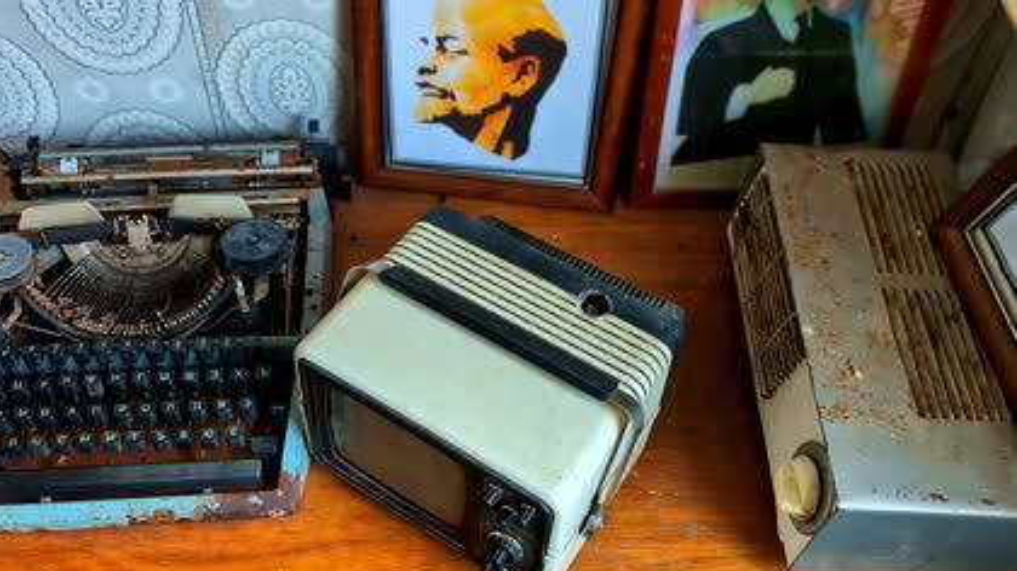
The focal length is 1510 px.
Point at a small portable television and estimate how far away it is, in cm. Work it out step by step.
Location: (490, 390)
Opposite edges: (330, 313), (635, 458)
Span in the image = sqrt((635 - 330)^2 + (458 - 313)^2) = 338 px
True span: about 24.0 cm
Depth = focal length * true span / span in the image = 1510 * 24.0 / 338 = 107.2 cm
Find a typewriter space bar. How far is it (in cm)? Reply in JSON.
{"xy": [122, 480], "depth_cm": 115.3}
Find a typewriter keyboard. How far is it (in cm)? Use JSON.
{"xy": [124, 417], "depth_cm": 117.0}
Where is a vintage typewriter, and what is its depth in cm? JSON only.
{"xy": [136, 335], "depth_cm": 121.4}
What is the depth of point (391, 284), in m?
1.104
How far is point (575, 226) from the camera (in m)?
1.337
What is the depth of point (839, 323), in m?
1.132
